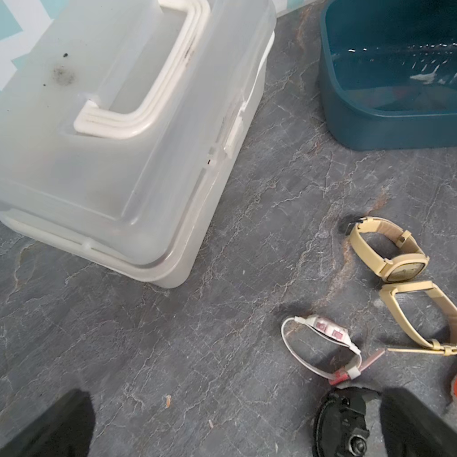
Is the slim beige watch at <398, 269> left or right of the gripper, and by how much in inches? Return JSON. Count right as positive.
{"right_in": 5.5}
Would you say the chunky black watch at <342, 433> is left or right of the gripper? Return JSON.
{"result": "right"}
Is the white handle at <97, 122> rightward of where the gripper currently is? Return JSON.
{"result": false}
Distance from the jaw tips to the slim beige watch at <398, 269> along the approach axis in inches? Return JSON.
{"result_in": 6.0}
